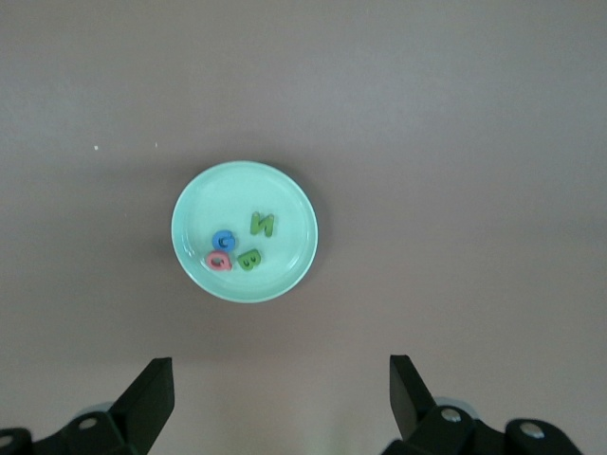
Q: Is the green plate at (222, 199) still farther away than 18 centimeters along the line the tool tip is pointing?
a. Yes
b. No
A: a. Yes
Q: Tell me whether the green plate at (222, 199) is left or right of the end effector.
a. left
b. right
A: a. left
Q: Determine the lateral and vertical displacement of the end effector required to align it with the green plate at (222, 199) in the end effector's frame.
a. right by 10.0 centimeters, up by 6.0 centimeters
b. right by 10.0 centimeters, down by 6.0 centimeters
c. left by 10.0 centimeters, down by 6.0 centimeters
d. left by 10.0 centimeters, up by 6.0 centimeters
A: d. left by 10.0 centimeters, up by 6.0 centimeters
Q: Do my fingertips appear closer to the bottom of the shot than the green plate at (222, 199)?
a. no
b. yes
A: b. yes
